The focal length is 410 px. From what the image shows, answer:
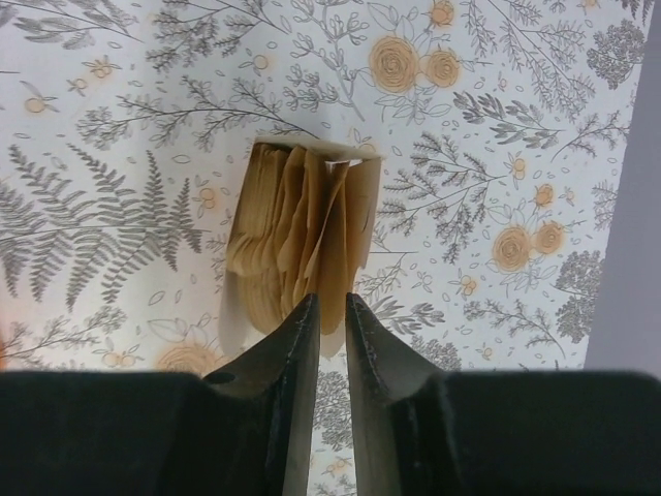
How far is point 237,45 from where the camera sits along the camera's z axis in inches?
10.22

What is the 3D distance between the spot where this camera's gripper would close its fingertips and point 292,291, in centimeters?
5.2

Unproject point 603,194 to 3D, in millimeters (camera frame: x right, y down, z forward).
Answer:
(251, -54, 373)

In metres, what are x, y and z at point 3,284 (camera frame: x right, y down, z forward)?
(-0.197, 0.019, 0.238)

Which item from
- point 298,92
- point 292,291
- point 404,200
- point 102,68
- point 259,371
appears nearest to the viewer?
point 259,371

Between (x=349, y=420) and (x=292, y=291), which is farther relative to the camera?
(x=349, y=420)

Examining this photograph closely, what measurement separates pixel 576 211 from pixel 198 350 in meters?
0.344

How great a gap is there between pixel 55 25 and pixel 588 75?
40.0 cm

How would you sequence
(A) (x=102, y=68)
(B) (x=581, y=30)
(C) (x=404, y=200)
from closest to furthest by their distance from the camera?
(A) (x=102, y=68) → (C) (x=404, y=200) → (B) (x=581, y=30)

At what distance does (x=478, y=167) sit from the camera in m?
0.328

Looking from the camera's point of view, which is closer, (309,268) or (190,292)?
(309,268)

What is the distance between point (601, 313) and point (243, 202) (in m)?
0.384

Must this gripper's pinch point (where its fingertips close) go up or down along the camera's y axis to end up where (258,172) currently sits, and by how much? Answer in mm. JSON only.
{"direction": "up", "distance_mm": 53}

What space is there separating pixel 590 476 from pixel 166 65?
0.284 meters

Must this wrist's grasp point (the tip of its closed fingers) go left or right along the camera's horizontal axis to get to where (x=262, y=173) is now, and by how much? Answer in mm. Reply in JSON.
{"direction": "left", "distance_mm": 28}

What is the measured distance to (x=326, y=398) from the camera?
0.315m

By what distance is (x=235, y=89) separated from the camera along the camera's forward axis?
0.263 m

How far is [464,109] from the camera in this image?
0.316m

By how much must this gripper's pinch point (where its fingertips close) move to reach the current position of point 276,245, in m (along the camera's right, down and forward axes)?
(-0.025, -0.023, 0.036)

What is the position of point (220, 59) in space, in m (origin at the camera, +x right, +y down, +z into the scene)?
(-0.073, -0.124, 0.258)

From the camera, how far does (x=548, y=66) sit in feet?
1.100

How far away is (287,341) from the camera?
97 mm

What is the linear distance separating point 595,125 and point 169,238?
0.370 metres

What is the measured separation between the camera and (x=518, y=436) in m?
0.030

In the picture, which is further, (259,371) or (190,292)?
(190,292)

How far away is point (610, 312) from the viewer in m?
0.395

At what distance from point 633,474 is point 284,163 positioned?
0.535ft
